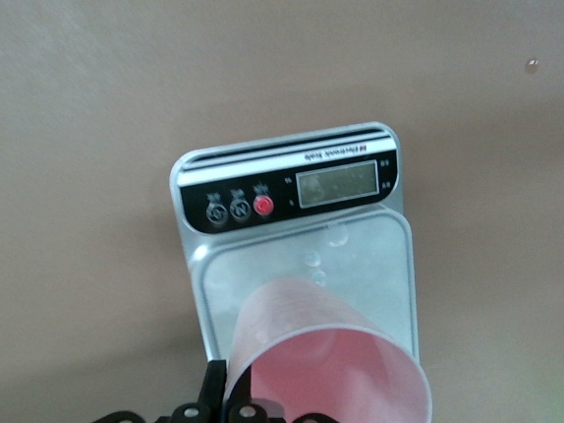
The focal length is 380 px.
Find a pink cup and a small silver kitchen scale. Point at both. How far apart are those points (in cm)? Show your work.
Pink cup: at (318, 358), depth ≈ 21.3 cm
Small silver kitchen scale: at (305, 206), depth ≈ 23.3 cm
Offset across the image ≈ 8.7 cm
Depth offset = 23.3 - 21.3 = 2.0 cm
Straight-line distance = √(offset across the image² + depth offset²) = √(8.7² + 2.0²) = 8.9 cm
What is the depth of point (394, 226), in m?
0.231
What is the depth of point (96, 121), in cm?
21.9
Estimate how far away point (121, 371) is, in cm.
26.4
